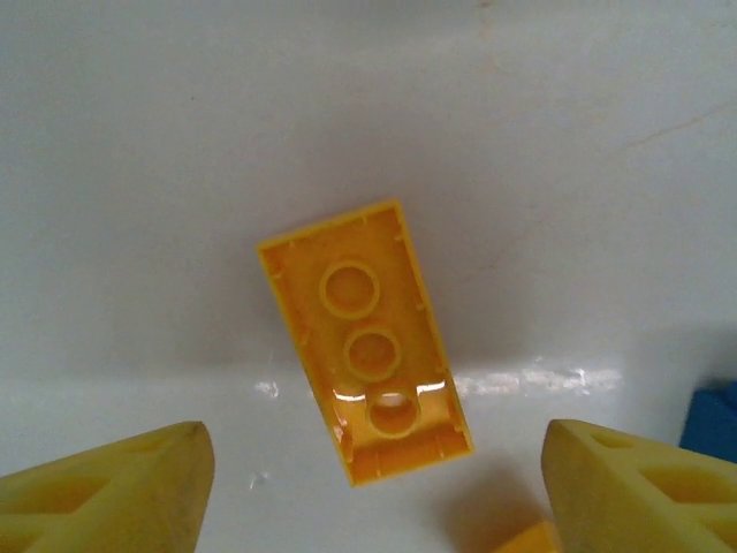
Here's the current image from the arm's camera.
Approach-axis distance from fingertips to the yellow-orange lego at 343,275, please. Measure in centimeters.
2.0 centimeters
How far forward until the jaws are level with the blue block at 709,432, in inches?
0.6 inches
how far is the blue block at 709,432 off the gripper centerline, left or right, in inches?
3.3 inches right
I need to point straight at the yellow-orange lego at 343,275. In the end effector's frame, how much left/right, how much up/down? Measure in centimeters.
0.7 centimeters left and 2.9 centimeters up
